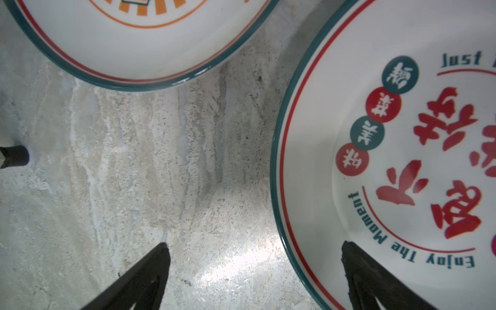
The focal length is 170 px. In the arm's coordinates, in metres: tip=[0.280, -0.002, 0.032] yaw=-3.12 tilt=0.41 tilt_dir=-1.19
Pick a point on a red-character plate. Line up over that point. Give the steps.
Red-character plate: pixel (402, 161)
Where the gripper would land: (259, 227)
Offset right in the image ≈ 0.085 m
Offset up in the image ≈ 0.045 m
Image right, in the arm's axes = (cos(yaw), sin(yaw)) = (cos(-3.12), sin(-3.12)) = (-1.000, -0.022)
Image up, in the arm's axes = (-sin(yaw), cos(yaw)) = (0.022, -1.000)
Move = offset right · image right + offset up · image up = 0.085 · (-1.000, -0.022) + 0.045 · (0.022, -1.000) = (-0.084, -0.047) m
New position = tip + move = (0.280, -0.002) + (-0.084, -0.047) = (0.196, -0.049) m
Distance to move = √((-0.084)² + (-0.047)²) = 0.096 m
Lined up before the move (within 0.02 m)? 0.096 ≥ 0.02, so no
